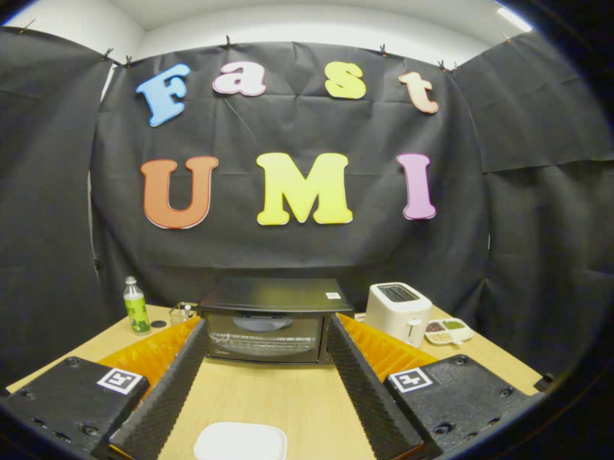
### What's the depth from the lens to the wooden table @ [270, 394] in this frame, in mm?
I'd estimate 393mm.

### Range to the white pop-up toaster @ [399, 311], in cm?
The depth is 50.3cm.

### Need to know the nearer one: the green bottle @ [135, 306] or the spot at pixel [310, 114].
It looks like the green bottle @ [135, 306] is nearer.

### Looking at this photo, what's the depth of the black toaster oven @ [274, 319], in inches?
About 18.2in.

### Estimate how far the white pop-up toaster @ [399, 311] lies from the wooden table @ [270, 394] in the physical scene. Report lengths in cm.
About 34.2cm.

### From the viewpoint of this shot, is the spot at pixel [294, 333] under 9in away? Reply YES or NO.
NO

